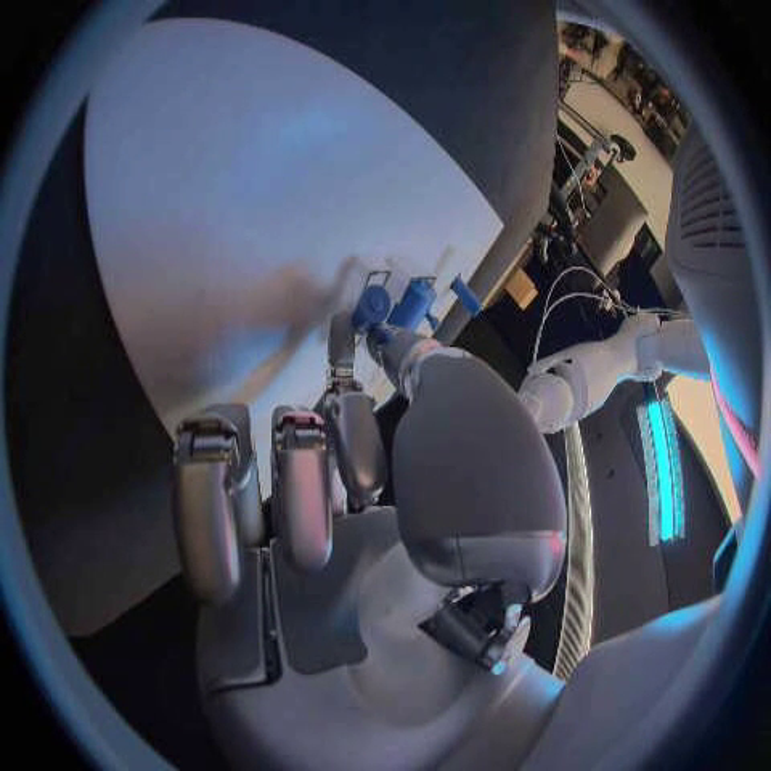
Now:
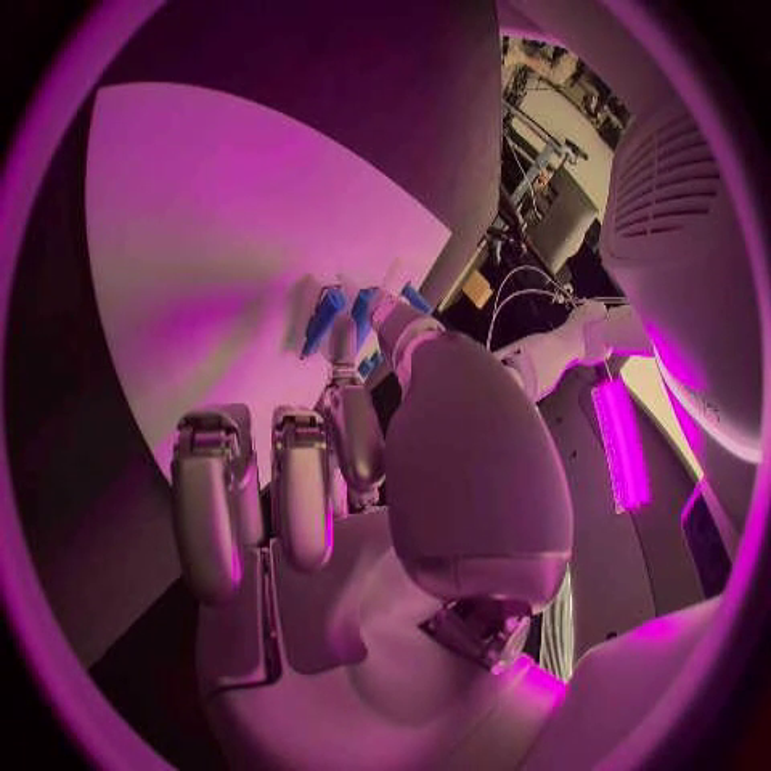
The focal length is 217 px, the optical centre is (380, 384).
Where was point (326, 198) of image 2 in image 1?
[376, 166]
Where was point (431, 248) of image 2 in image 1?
[483, 239]
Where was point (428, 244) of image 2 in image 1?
[481, 235]
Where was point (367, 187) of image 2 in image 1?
[421, 159]
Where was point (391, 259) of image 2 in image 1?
[443, 247]
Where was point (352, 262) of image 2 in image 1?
[402, 247]
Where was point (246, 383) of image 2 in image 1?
[279, 374]
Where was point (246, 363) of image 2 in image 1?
[279, 353]
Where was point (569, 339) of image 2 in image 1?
[621, 351]
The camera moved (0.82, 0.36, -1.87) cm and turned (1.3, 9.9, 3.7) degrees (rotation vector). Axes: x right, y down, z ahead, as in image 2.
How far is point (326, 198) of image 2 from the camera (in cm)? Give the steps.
In image 1: (376, 166)
Lens distortion: too large to triangulate
Estimated depth ≈ 9.8 cm
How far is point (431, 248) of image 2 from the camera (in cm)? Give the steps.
In image 1: (483, 239)
Lens distortion: too large to triangulate
Estimated depth ≈ 27.9 cm
